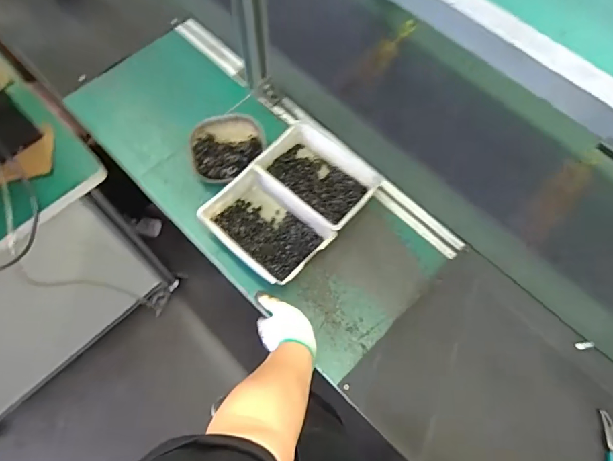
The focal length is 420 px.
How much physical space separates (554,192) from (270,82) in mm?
599

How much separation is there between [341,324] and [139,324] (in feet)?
3.149

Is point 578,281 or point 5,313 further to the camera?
point 5,313

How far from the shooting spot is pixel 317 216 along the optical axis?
72.6 centimetres

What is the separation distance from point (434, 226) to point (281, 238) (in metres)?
0.282

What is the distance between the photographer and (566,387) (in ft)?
2.166

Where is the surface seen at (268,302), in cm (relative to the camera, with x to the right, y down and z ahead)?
(-6.4, 11.9, 69.2)

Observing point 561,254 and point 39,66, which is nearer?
point 561,254

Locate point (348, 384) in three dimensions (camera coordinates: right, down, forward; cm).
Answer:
(6.7, 24.5, 66.4)

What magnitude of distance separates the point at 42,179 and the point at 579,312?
3.252 feet

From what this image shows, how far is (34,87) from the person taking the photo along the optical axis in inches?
36.73

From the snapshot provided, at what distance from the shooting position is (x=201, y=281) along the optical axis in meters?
1.528

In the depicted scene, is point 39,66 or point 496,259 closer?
point 496,259

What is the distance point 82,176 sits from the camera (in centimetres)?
79.4

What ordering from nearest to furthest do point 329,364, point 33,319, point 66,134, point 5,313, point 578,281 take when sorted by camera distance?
point 329,364 < point 578,281 < point 66,134 < point 5,313 < point 33,319

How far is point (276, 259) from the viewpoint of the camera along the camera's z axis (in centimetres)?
73.4

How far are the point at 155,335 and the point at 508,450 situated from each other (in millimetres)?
1180

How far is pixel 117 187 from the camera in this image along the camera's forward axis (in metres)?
1.412

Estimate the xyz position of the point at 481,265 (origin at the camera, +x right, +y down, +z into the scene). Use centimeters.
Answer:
(30.8, 6.2, 73.5)

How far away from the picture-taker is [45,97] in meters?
0.949

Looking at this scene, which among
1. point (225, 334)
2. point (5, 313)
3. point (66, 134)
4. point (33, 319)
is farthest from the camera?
point (225, 334)

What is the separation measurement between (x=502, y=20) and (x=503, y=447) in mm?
588

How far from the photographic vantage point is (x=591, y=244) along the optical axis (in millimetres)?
766
